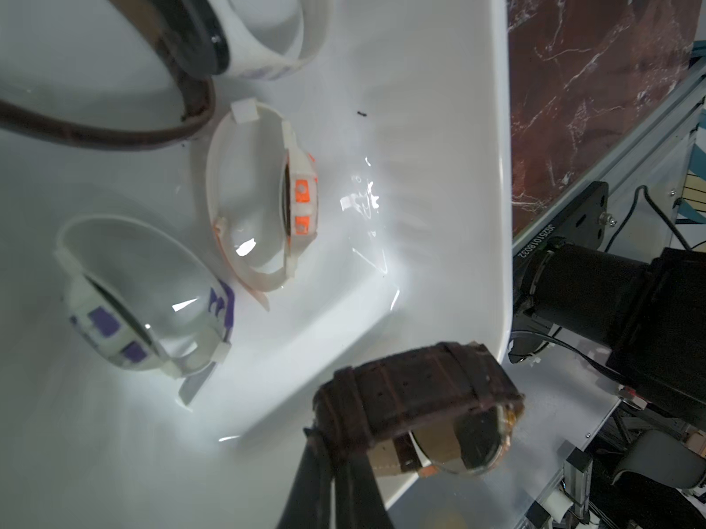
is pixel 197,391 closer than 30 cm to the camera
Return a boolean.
true

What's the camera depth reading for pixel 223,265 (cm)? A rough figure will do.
Looks like 12 cm.

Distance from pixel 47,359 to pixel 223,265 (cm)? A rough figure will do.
Looks like 7 cm.

